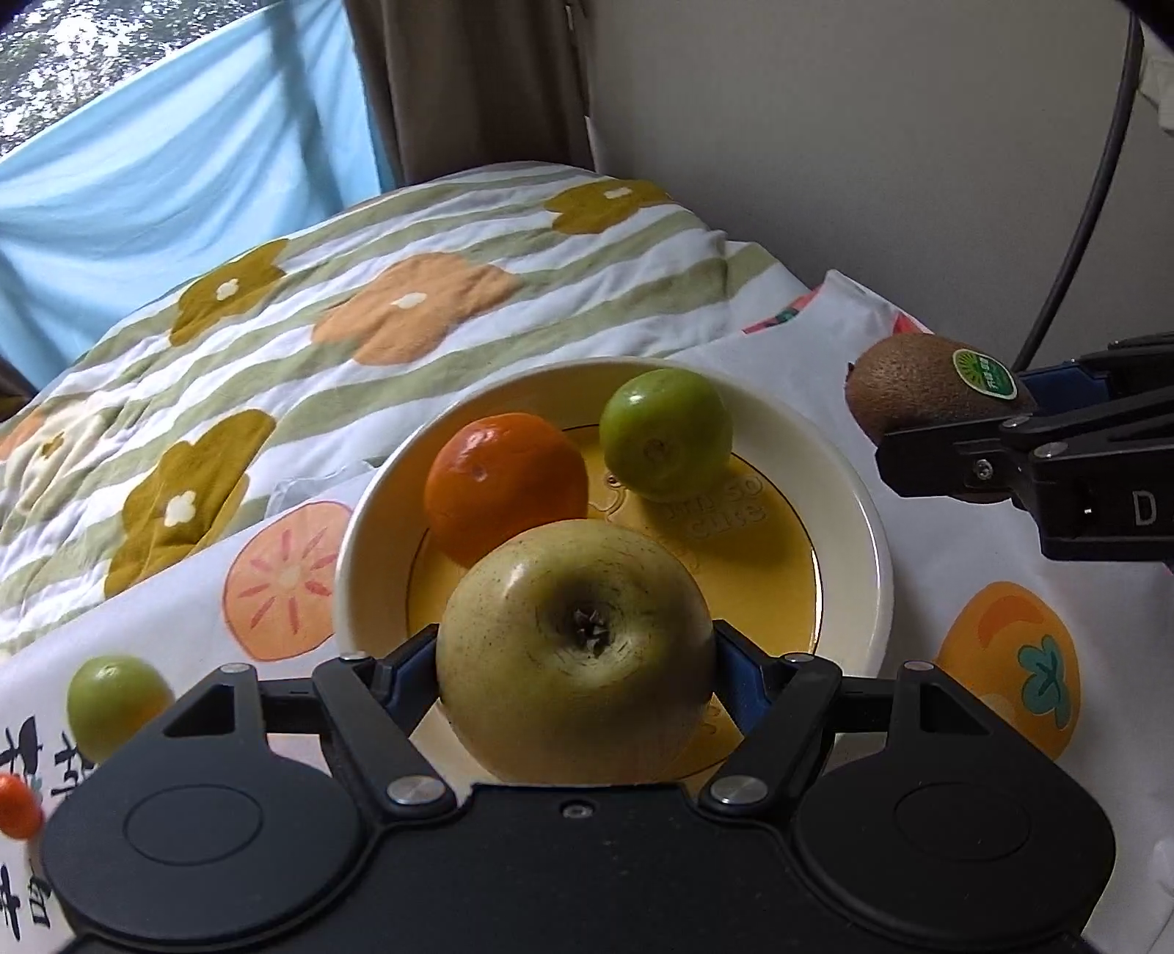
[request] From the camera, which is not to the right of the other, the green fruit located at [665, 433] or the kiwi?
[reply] The green fruit.
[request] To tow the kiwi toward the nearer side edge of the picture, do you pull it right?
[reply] Yes.
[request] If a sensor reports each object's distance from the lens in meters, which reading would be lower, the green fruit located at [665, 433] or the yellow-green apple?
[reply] The yellow-green apple.
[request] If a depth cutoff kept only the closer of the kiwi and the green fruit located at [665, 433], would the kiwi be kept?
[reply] Yes.
